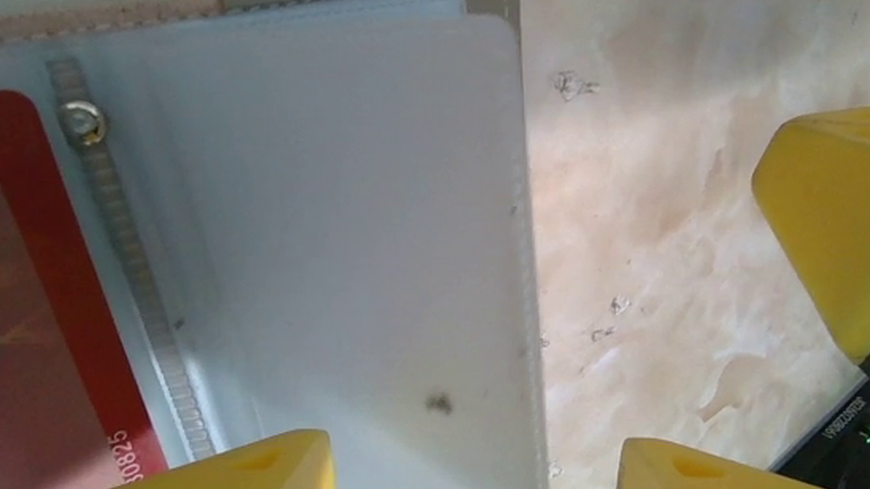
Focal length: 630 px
up or down, tool frame, gripper line to the reddish-orange card near <30, 329>, how far
a: up 2 cm
b: down 2 cm
a
Lateral shift needed to align the end effector with the reddish-orange card near <30, 329>?
a: left 6 cm
b: right 6 cm
a
